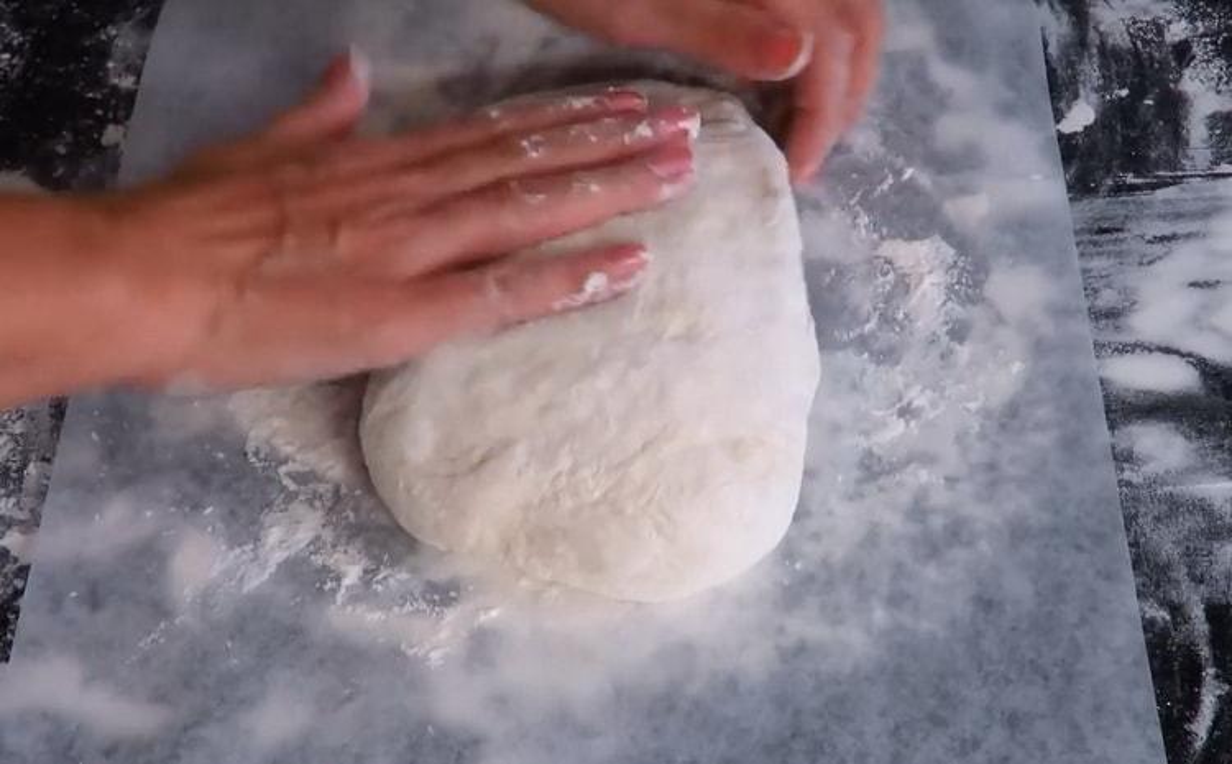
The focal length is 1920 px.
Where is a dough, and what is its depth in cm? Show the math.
Pixel: (628, 400)
Edges: (465, 552), (795, 237)
Span in pixels = √((795 − 465)² + (552 − 237)²) = 456 px
Actual span ≈ 15.0 cm
Distance from the camera = focal length × actual span ÷ span in pixels = 1920 × 15.0 ÷ 456 = 63.2 cm
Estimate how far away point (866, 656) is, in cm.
64.6
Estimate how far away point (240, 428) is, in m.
0.674
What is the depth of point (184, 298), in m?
0.600
